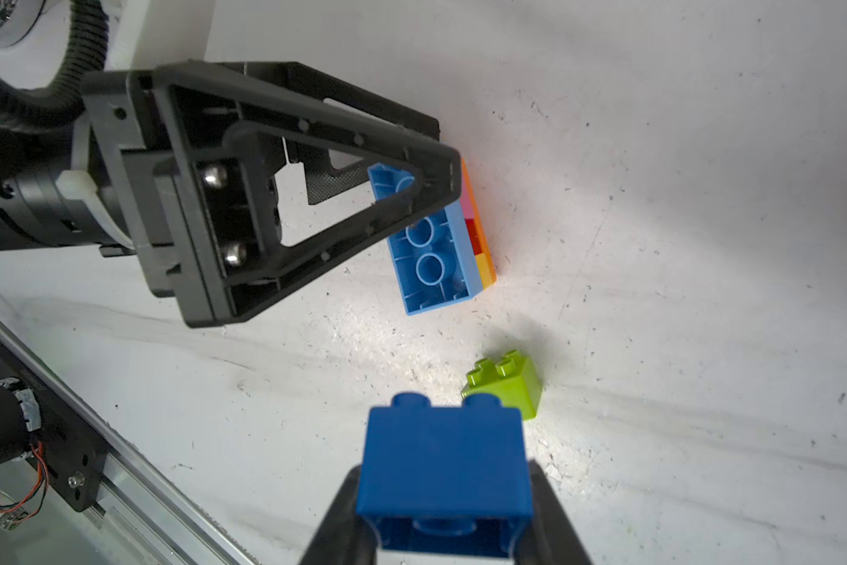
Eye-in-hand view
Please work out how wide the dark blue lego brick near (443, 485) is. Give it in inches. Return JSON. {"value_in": 1.2}
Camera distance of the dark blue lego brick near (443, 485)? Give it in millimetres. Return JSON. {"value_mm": 74}
